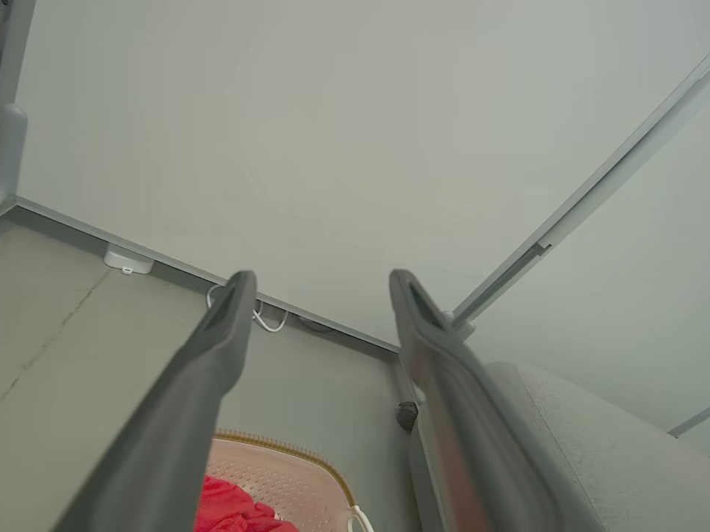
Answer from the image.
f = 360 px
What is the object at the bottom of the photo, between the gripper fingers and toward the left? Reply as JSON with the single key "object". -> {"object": "basket"}
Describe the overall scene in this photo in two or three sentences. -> Two grey gripper fingers reach into view in front of plain pale panels that meet at a corner with metal-coloured framing. Below is a smooth greyish floor with a white cable along the base of the panel. A pale basket holding something red sits at the bottom, and a light grey upholstered piece is at the lower right.
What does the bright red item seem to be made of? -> It seems to be made of fabric.
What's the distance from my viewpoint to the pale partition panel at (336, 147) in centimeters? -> 62.8
